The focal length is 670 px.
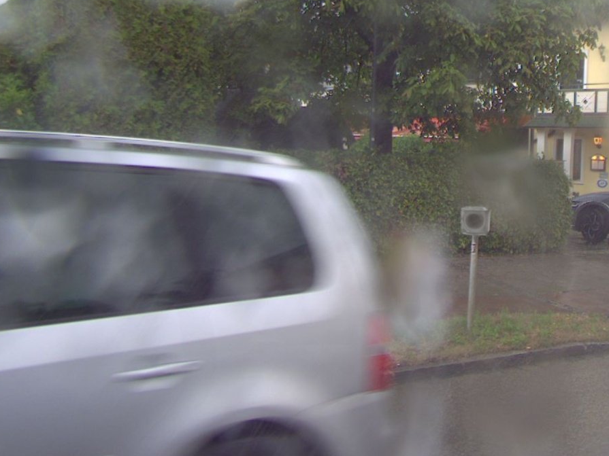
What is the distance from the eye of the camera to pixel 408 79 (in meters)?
10.3

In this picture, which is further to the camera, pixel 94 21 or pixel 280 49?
pixel 280 49

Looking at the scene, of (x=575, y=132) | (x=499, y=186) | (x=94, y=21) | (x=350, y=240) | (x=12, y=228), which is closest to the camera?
(x=12, y=228)

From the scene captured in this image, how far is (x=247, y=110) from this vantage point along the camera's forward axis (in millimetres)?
9642

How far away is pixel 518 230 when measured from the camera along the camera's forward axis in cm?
1129

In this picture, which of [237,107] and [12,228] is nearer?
[12,228]

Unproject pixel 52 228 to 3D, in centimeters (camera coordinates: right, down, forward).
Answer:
(-83, -1, 245)

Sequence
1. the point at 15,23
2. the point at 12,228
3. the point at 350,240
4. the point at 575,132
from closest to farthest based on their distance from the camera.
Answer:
the point at 12,228 → the point at 350,240 → the point at 15,23 → the point at 575,132

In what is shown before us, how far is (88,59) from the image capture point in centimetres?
806

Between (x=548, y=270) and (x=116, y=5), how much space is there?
22.0ft

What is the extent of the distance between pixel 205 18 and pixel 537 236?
6.65m

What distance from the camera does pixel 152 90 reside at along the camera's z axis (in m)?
8.54

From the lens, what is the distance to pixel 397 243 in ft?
9.06

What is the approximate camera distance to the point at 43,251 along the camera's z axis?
2.38 m

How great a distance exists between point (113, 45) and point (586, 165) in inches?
699

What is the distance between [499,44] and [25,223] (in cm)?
768

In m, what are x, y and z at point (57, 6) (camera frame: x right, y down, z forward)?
(-2.65, -2.35, 7.80)

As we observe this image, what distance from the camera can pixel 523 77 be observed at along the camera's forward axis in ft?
33.1

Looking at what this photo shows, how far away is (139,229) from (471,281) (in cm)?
678

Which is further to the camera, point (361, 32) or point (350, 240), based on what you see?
point (361, 32)

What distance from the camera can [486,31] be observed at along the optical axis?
8.97m

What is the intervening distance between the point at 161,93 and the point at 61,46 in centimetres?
121

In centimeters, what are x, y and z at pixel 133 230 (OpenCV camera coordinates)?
(-55, 0, 238)
